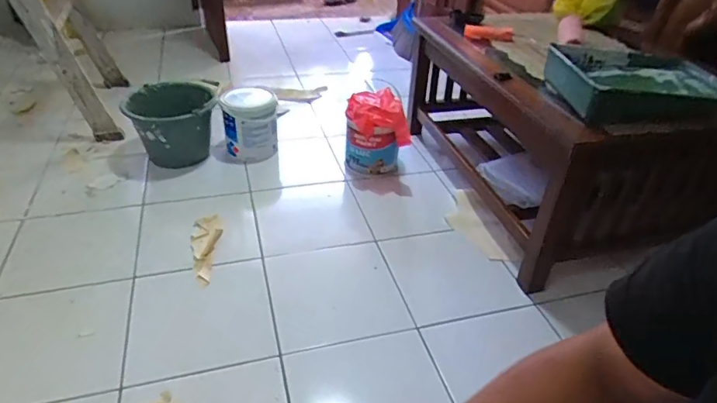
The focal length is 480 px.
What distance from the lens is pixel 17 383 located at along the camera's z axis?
2.968ft

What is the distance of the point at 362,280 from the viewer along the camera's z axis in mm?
1171

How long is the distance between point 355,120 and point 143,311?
2.452 ft

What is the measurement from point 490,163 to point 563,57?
1.293 feet

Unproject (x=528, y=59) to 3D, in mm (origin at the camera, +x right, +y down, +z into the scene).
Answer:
(425, -357, 1211)

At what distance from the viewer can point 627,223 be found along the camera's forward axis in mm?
1232

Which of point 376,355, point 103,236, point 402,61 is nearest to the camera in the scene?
point 376,355

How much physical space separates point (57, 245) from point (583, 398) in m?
1.24

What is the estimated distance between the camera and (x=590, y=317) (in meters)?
1.15

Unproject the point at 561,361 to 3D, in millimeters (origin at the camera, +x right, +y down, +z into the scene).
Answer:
(169, 133, 401)

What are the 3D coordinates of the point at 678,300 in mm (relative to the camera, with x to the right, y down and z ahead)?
(194, 60, 293)

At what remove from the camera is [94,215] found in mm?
1305

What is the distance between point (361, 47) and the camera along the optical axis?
2486 mm

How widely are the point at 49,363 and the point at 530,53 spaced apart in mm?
1298

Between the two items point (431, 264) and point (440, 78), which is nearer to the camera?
point (431, 264)

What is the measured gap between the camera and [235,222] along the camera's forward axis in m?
1.40

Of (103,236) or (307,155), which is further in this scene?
(307,155)

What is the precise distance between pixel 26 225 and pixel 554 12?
1592mm

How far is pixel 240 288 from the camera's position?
113.3 centimetres

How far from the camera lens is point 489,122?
5.026 feet

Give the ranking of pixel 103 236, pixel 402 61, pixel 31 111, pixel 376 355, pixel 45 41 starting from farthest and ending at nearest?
pixel 402 61 → pixel 31 111 → pixel 45 41 → pixel 103 236 → pixel 376 355

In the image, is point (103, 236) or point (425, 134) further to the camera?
point (425, 134)

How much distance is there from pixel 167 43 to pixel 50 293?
5.115 ft
